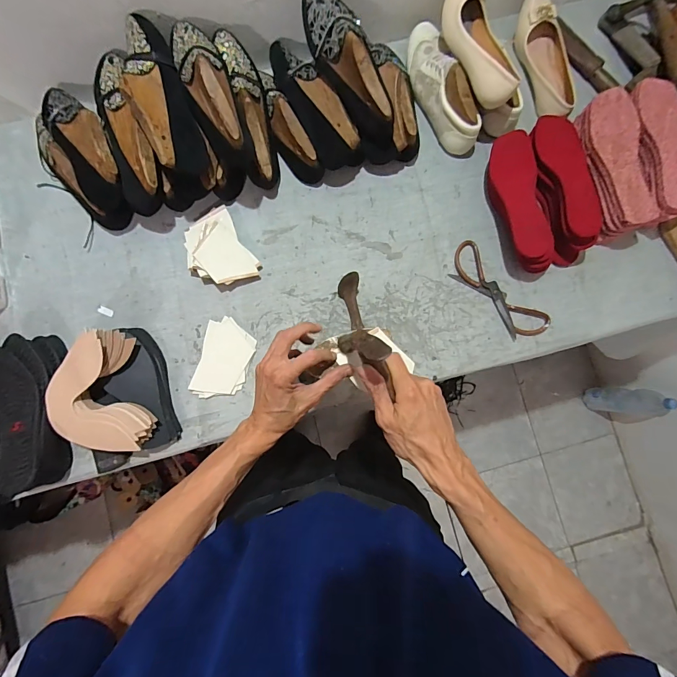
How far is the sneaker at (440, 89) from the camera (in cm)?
69.1
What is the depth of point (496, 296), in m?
0.671
